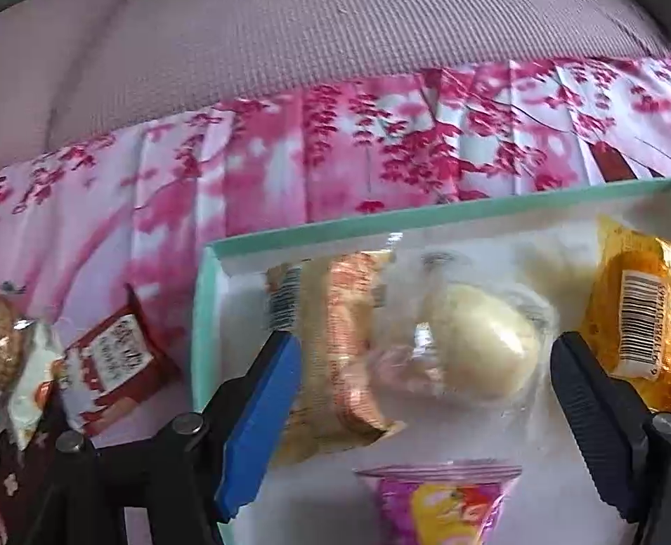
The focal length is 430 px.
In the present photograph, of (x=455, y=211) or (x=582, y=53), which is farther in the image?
(x=582, y=53)

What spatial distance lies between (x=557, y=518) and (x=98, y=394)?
22.2 cm

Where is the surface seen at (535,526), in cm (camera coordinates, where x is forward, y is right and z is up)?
(15.5, 8.2, -11.8)

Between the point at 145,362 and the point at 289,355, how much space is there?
0.377 ft

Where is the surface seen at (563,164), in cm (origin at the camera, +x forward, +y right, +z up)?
(25.6, 15.3, 7.2)

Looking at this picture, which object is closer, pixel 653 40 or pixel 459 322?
pixel 459 322

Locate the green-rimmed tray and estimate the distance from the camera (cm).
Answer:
(426,218), 21.6 cm

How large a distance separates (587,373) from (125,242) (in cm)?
26.0

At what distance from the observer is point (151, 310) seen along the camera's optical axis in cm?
23.1

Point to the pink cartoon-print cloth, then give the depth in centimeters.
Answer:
(355, 138), 28.2 centimeters

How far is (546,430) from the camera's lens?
0.177m

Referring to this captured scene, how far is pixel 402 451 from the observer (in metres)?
0.182

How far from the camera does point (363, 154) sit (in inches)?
10.78

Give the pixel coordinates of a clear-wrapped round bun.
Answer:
(482, 352)

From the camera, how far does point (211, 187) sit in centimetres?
27.1

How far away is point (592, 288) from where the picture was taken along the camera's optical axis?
0.196 meters

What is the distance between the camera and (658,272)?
16.4 centimetres

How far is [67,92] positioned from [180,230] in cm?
31.7

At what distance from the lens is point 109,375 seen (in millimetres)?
191
